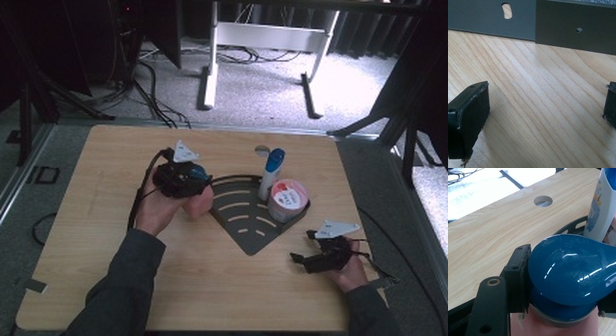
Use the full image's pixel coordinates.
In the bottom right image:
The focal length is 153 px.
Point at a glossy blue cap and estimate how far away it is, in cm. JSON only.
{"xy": [582, 268], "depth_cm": 7.0}
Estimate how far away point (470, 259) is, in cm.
30.0
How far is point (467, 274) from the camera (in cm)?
28.0
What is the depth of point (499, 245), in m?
0.32
